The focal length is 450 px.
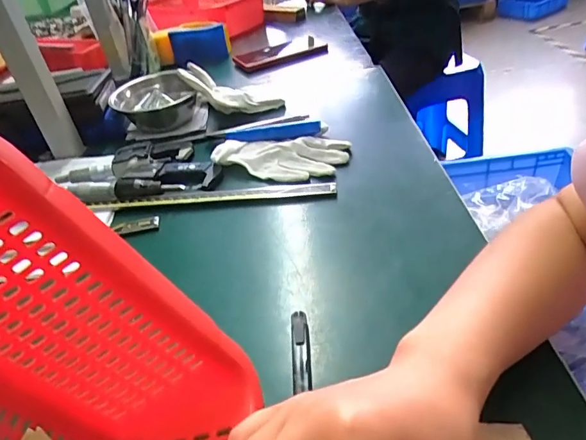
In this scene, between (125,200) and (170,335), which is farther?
(125,200)

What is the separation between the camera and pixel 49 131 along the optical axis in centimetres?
54.0

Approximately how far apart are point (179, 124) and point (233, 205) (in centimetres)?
20.8

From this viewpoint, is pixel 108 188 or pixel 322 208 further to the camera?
pixel 108 188

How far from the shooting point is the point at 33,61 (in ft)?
1.595

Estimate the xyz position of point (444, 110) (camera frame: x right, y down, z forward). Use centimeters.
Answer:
(48.0, -34.6, 140.9)

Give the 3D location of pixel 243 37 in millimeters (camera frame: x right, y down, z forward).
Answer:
(-107, -393, 961)

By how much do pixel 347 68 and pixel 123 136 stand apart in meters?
0.381

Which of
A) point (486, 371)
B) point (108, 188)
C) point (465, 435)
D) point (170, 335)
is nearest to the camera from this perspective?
point (465, 435)

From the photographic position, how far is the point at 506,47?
202.4 centimetres

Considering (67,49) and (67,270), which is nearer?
(67,270)

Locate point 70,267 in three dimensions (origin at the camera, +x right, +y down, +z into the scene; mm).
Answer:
(-107, 23, 215)

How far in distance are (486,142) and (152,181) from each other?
2313mm

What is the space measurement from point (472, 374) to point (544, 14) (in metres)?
2.751

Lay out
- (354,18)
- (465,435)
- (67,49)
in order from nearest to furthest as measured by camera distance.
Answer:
(465,435), (67,49), (354,18)

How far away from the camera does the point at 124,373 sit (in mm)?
262

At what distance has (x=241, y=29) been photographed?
3.083ft

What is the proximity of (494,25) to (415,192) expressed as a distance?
2.217 metres

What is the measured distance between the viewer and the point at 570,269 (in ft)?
0.948

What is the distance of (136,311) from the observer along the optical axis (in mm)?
238

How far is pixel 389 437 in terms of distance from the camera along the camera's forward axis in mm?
159

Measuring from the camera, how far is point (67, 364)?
0.246m

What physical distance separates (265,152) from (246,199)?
0.229 ft
